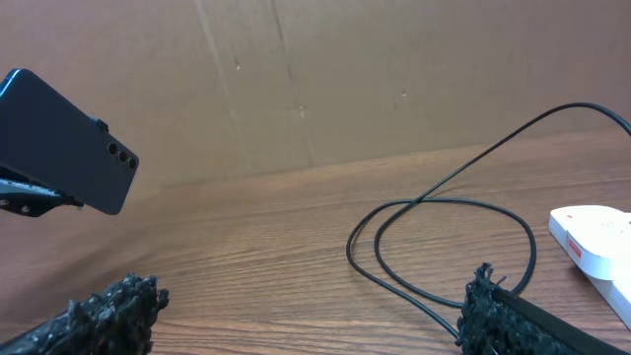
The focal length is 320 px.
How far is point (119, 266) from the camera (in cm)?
49.0
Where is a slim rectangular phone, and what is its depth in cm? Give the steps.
Location: (62, 153)
Edge pixels: (34, 184), (83, 114)
Span in the image = sqrt((83 - 34)**2 + (184 - 114)**2) = 85 px
Actual span ~ 7.7 cm
Distance from the camera = focal length * actual span / span in the image = 320 * 7.7 / 85 = 29.0 cm
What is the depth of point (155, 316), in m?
0.095
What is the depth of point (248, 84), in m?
0.616
